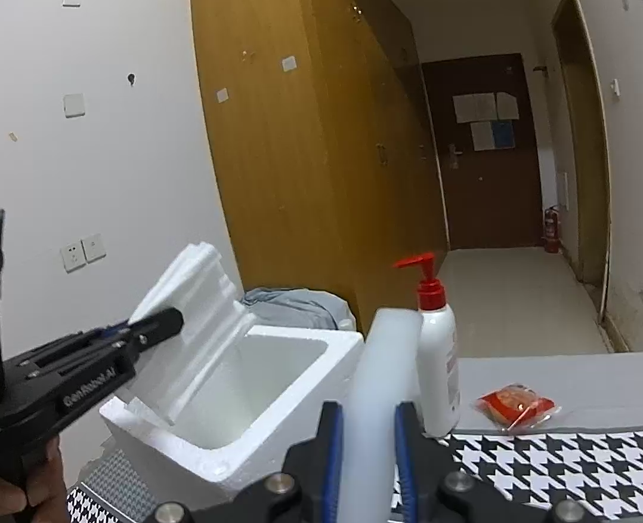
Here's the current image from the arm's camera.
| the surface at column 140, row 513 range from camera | 319 millimeters |
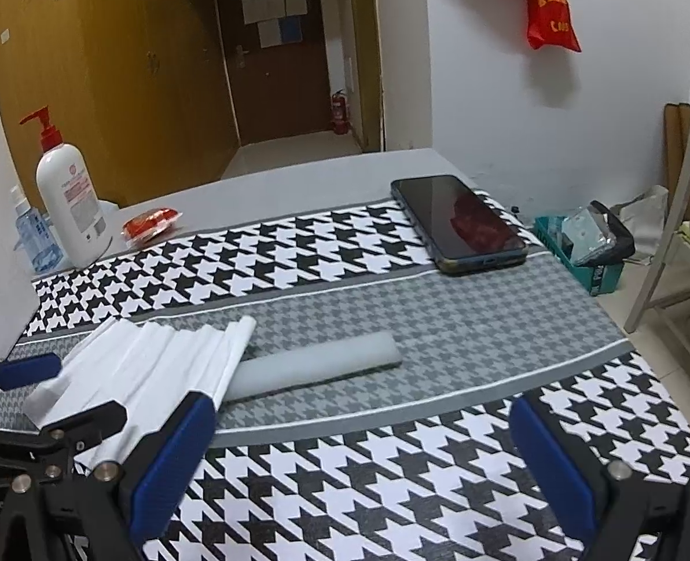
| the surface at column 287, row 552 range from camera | 118 millimeters |
